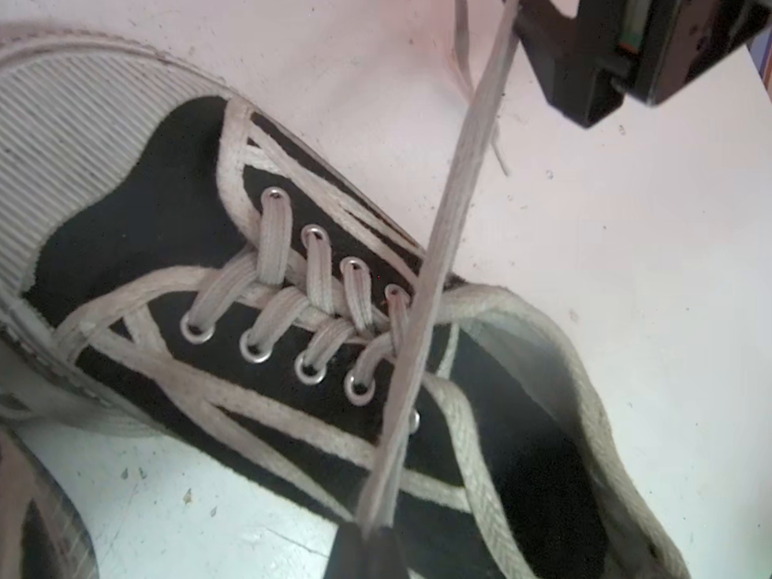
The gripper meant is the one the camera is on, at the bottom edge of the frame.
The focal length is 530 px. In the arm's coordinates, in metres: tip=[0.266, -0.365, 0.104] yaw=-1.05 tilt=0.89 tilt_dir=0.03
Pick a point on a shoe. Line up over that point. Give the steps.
Shoe: at (158, 241)
Going straight down, the gripper lands at: (217, 498)
Offset right in the image ≈ -0.030 m
Offset up in the image ≈ 0.068 m
Image right, in the arm's axes = (cos(yaw), sin(yaw)) = (cos(-1.05), sin(-1.05)) = (0.498, -0.867)
Image up, in the arm's axes = (-sin(yaw), cos(yaw)) = (0.867, 0.498)
Move = offset right × image right + offset up × image up = -0.030 × (0.498, -0.867) + 0.068 × (0.867, 0.498) = (0.044, 0.060) m
Goal = tip + move = (0.266, -0.365) + (0.044, 0.060) = (0.310, -0.305) m
Length of the move = √(0.044² + 0.060²) = 0.074 m
Lined up already (within 0.02 m)? 0.074 ≥ 0.02, so no
